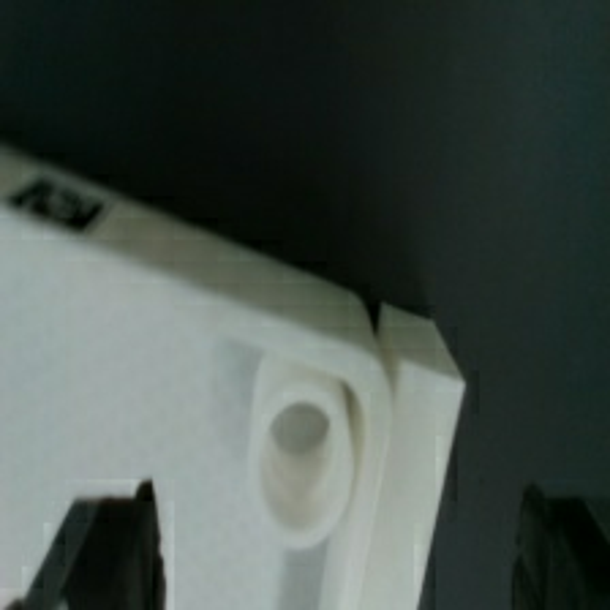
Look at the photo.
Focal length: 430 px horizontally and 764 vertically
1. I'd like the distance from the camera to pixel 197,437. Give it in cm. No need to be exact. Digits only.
16
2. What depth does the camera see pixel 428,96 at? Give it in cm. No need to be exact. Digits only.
14
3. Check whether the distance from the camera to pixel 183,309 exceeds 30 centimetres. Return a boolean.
False
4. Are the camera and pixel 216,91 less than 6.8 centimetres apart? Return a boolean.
False
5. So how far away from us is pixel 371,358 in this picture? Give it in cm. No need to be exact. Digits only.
13
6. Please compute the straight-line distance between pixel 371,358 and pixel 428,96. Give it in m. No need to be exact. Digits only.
0.06
